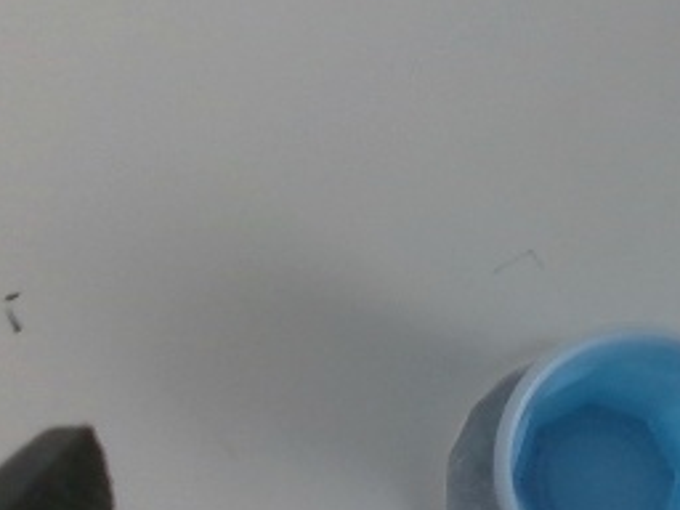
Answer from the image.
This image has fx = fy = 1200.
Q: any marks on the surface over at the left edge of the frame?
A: Yes, there are a couple of short dark marks there.
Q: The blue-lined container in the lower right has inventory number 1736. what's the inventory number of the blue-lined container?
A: 1736
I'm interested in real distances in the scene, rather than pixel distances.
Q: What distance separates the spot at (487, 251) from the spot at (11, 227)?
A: 0.151 metres
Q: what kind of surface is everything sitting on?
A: a plain light grey surface
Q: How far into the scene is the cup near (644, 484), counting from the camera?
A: 0.355 metres
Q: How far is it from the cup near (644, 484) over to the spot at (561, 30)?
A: 0.153 metres
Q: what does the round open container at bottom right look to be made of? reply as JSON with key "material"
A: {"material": "plastic"}
